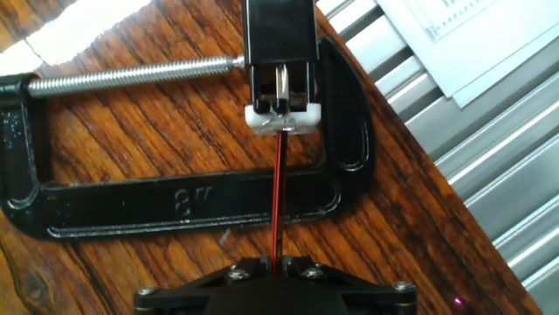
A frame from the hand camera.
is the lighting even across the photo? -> no, there's a bright washed-out patch of glare in the top left corner.
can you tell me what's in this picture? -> it's a view of a wood-grain surface with a black c-clamp on it, a black and white device with red and dark wires in the middle, and a ridged silvery surface with some paper on the right.
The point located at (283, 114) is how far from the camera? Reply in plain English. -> I'd say 8.7 inches.
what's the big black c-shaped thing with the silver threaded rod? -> it's a c-clamp.
